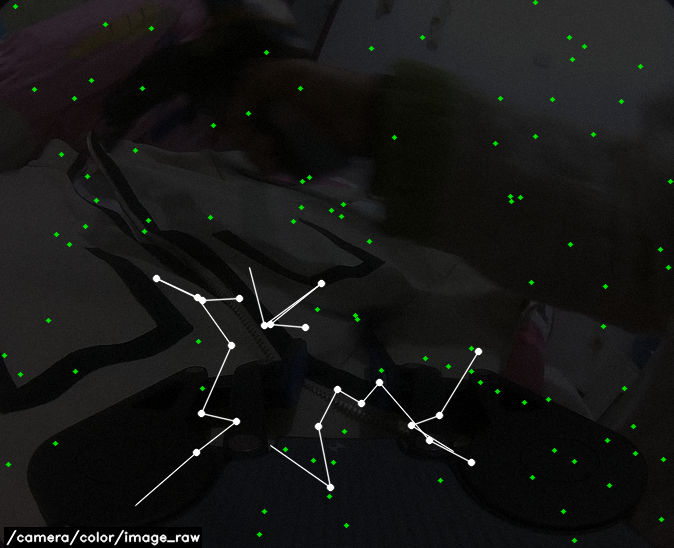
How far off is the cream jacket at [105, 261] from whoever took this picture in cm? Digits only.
15.9
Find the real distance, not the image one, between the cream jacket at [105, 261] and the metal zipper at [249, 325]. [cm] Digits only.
10.5
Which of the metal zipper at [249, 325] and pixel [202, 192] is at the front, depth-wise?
metal zipper at [249, 325]
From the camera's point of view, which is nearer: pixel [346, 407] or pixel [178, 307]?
pixel [346, 407]
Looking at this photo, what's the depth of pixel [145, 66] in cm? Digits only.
12.7
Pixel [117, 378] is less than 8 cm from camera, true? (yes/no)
no
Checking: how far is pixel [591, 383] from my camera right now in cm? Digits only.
98.1
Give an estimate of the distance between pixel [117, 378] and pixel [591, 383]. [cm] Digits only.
155.5
